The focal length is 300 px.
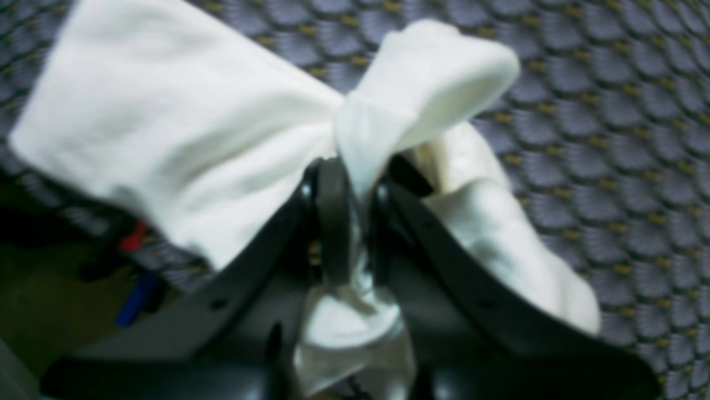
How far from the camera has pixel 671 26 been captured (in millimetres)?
189

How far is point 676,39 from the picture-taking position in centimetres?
18.9

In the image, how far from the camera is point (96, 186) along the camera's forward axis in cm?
16.5

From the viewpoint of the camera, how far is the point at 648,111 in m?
0.19

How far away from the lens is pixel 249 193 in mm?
159

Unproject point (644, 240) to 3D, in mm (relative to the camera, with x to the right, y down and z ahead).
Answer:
(191, 26, 198)

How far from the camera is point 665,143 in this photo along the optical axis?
194mm

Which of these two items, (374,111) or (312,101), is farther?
(312,101)

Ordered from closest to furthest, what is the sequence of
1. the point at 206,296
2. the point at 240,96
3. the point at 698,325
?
the point at 206,296 < the point at 240,96 < the point at 698,325

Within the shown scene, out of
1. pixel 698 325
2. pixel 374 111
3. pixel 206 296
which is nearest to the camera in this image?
pixel 206 296

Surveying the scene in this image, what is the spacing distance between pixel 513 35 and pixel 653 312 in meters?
0.21

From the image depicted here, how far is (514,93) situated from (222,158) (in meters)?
0.18

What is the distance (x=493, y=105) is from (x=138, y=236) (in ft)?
0.79

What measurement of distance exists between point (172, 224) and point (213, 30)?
0.11 meters

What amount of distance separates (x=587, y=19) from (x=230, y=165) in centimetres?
23.3

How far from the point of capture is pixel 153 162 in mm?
157

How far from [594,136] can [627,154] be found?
25mm

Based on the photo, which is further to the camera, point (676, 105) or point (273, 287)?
point (676, 105)

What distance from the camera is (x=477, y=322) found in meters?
0.05

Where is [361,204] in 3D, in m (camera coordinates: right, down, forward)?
(0.002, 0.001, 0.108)

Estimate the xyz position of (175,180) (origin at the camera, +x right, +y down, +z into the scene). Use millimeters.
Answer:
(-96, -11, 161)

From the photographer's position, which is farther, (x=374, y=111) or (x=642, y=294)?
(x=642, y=294)

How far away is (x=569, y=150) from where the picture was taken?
0.638ft
